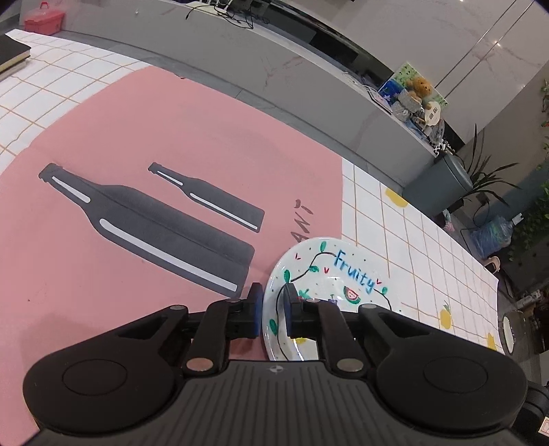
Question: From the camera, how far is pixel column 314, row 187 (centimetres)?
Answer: About 26.3 centimetres.

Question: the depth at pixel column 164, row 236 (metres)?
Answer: 0.156 metres or so.

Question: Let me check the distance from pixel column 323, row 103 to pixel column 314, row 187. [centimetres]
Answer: Around 106.8 centimetres, point to point.

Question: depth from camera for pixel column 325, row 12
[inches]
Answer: 37.5 inches.

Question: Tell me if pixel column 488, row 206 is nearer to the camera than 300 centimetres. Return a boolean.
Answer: true

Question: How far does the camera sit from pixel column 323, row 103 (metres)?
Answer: Pixel column 323, row 103 sits about 1.142 metres away.

